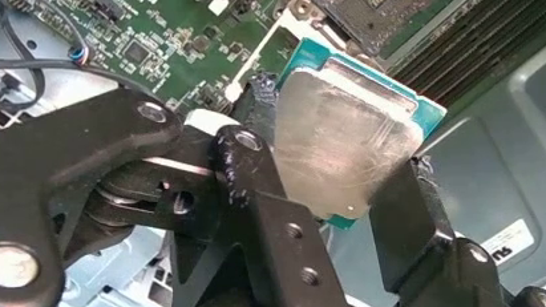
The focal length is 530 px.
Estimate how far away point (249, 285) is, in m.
0.085
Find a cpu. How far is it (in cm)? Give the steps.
Position in the image: (343, 133)
Edge pixels: (275, 103), (394, 170)
Span in the image = √((394 - 275)² + (170 - 103)²) = 137 px
True span ≈ 3.8 cm
Distance = focal length · true span / span in the image = 530 · 3.8 / 137 = 14.7 cm
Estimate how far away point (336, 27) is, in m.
0.286
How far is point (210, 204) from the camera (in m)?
0.112
